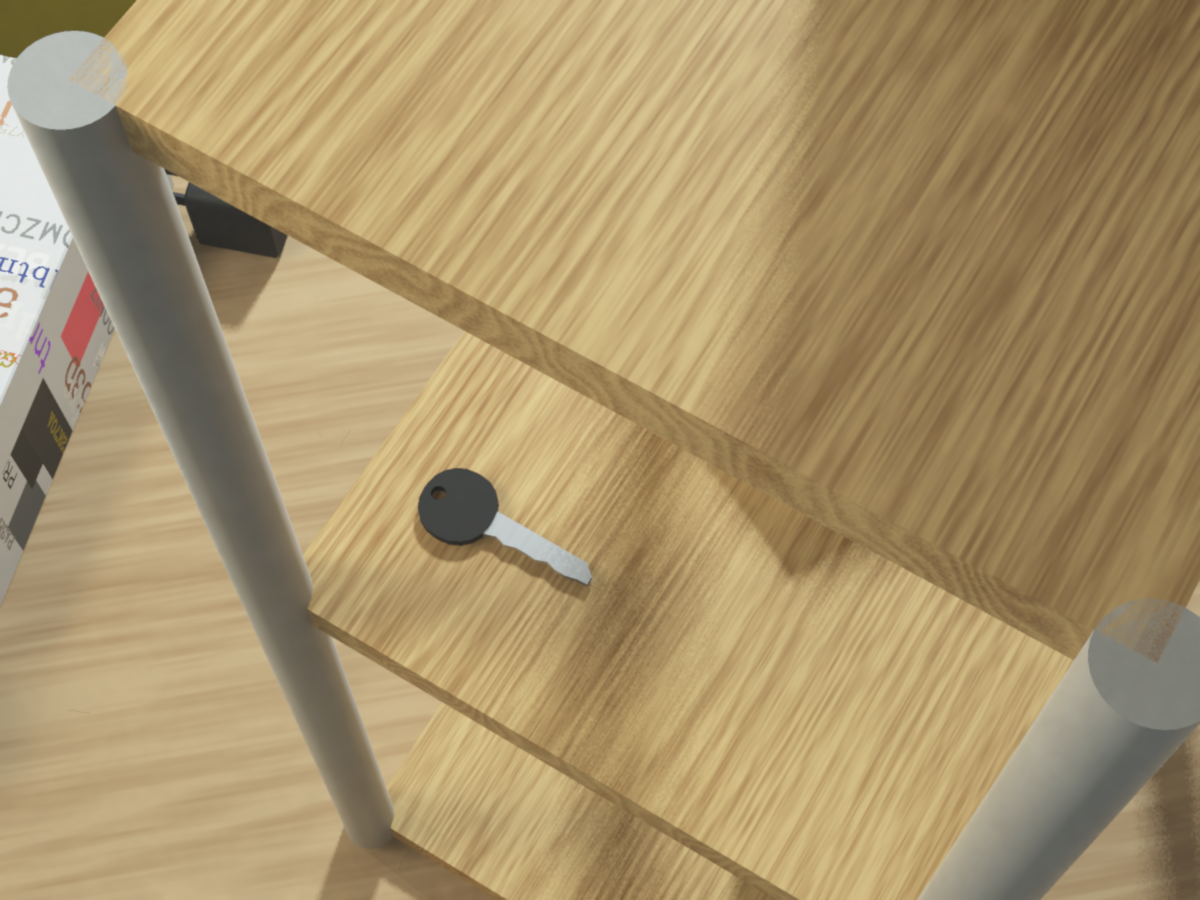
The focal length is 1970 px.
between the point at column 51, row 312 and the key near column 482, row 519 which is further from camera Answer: The point at column 51, row 312.
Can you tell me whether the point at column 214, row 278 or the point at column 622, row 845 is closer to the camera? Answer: The point at column 622, row 845.
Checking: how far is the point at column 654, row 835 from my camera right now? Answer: 68 centimeters.
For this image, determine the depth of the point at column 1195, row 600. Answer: 73 centimeters.
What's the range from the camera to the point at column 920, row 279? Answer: 29 centimeters.
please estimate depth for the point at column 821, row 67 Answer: 30 centimeters.
